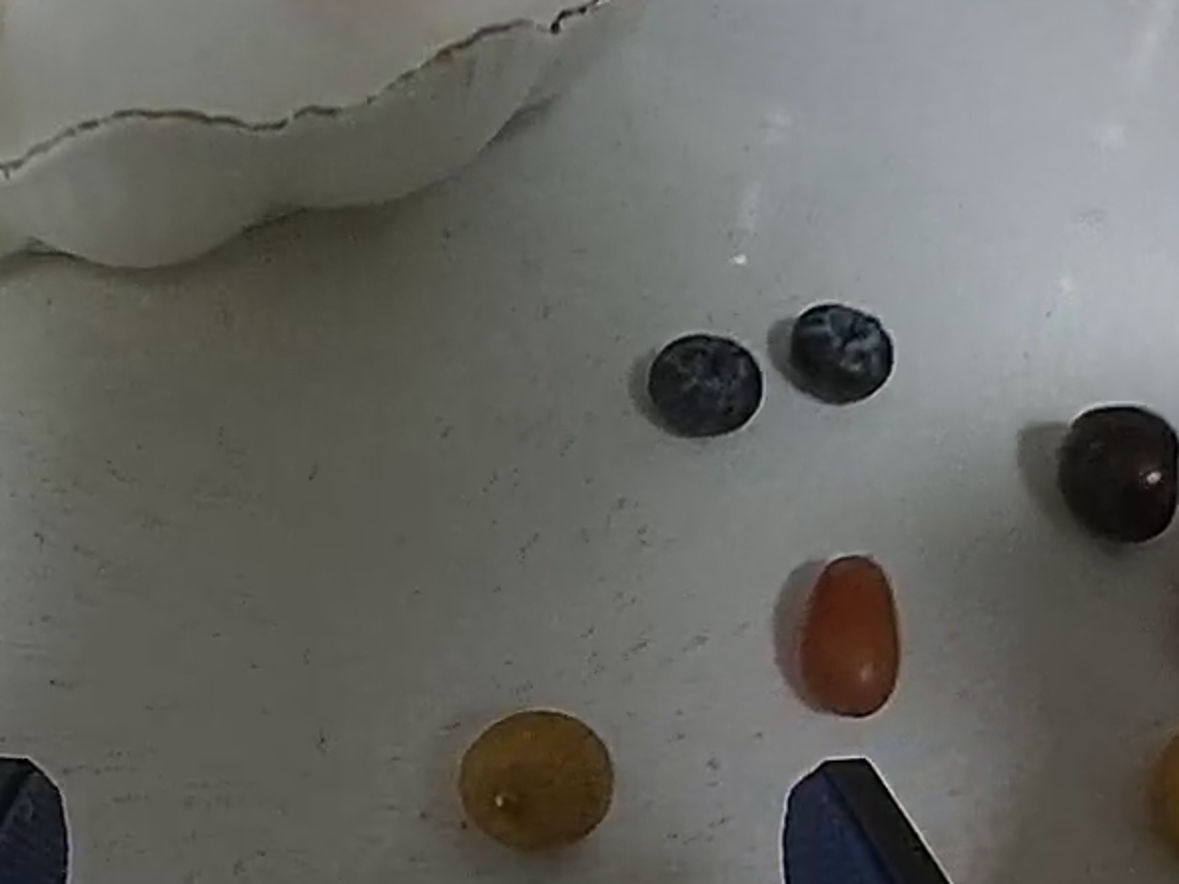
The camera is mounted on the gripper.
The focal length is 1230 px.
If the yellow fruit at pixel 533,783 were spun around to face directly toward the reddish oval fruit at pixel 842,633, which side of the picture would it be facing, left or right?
Right.

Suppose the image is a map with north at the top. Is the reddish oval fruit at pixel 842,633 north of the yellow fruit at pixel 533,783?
Yes.

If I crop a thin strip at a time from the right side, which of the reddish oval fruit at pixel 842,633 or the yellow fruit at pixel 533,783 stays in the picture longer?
The yellow fruit.

